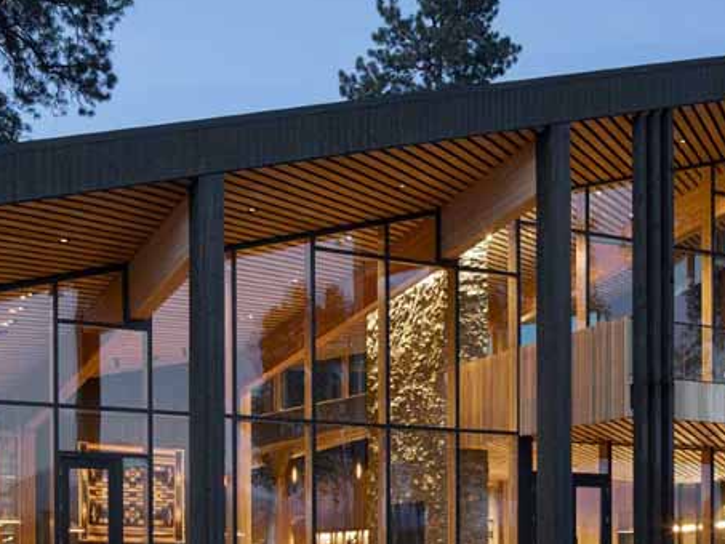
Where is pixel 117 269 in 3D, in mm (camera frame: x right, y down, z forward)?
(-3044, -24, 20353)

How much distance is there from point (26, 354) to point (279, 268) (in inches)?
133

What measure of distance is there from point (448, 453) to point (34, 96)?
11.7 metres

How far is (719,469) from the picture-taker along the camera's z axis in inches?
923

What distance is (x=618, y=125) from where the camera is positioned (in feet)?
67.2

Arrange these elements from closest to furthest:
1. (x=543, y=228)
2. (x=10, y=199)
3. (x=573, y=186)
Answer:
(x=10, y=199)
(x=543, y=228)
(x=573, y=186)

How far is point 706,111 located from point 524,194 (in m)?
2.89

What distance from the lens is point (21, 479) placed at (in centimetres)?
1963

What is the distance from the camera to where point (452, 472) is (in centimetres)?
2144

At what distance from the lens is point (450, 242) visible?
21981 millimetres

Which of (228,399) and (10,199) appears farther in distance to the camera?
(228,399)

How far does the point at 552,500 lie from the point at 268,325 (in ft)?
15.6

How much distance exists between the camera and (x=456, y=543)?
21.3 metres

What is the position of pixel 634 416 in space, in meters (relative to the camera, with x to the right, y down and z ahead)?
(3.34, 1.78, 19.28)

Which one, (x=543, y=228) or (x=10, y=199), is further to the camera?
(x=543, y=228)

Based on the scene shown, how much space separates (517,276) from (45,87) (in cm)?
1096

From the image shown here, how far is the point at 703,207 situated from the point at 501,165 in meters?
4.51

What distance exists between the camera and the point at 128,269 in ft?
66.9

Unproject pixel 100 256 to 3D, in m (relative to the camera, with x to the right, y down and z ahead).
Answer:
(-3.15, -0.18, 19.66)

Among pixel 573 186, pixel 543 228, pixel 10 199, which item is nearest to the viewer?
pixel 10 199

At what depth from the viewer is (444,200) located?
71.2 ft

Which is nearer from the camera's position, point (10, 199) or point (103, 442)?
point (10, 199)

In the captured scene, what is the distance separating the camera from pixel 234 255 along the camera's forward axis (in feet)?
68.6
